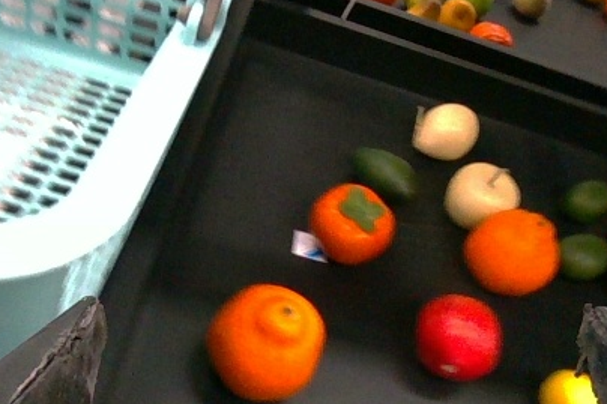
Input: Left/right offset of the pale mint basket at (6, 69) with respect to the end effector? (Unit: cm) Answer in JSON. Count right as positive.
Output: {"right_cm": -22.6}
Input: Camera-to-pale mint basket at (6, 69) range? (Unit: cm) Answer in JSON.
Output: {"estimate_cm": 46.3}
